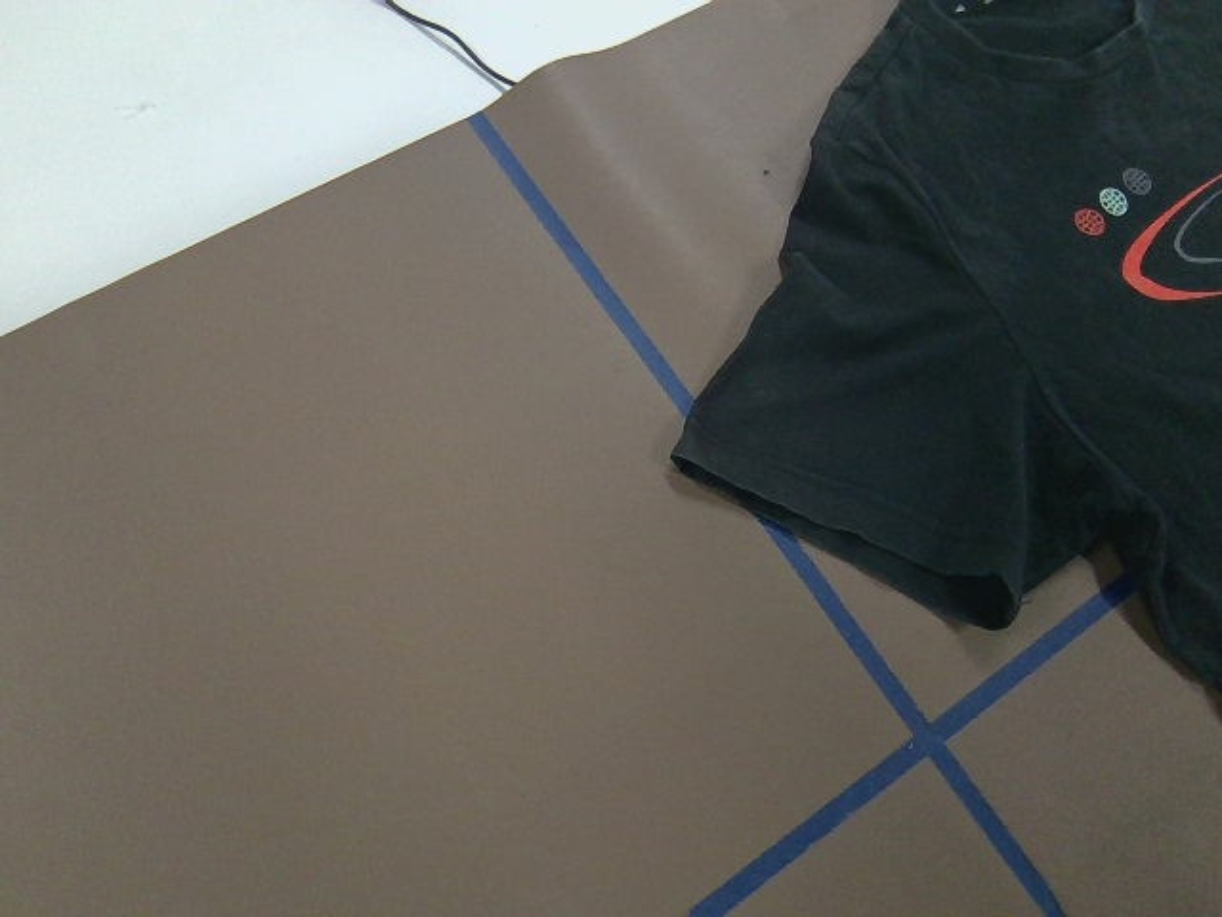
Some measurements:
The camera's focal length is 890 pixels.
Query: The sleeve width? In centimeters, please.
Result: 18.9
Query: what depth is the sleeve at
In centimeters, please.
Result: 44.9
